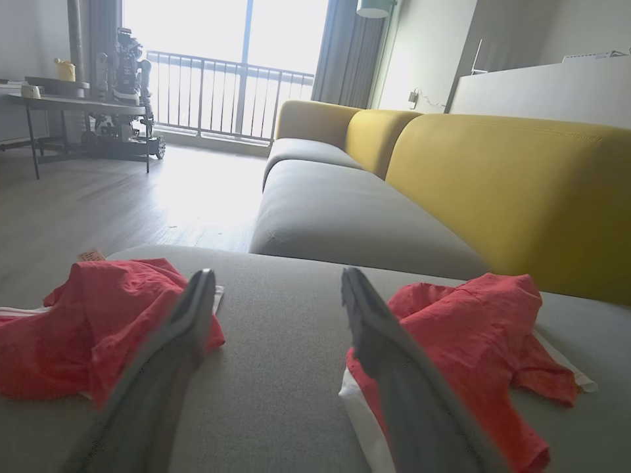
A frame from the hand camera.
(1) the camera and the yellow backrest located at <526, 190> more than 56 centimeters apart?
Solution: yep
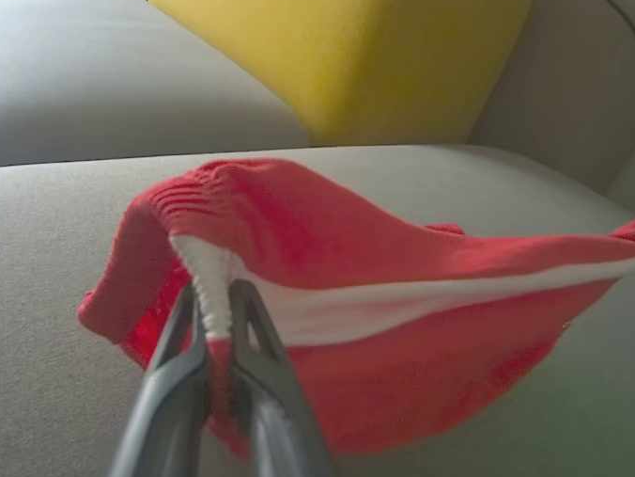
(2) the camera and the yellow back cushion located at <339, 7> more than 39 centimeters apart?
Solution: yep
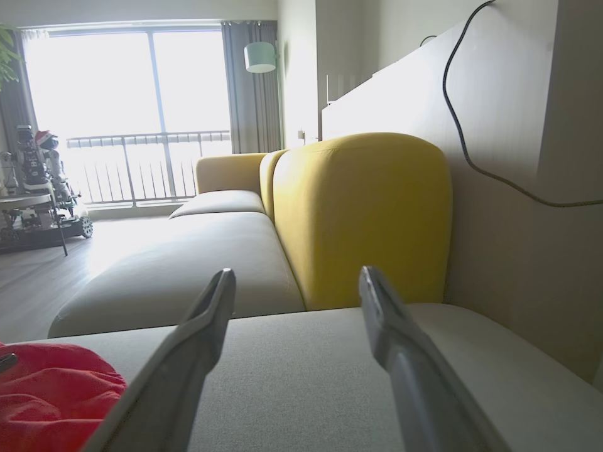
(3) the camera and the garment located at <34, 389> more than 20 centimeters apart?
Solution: yep
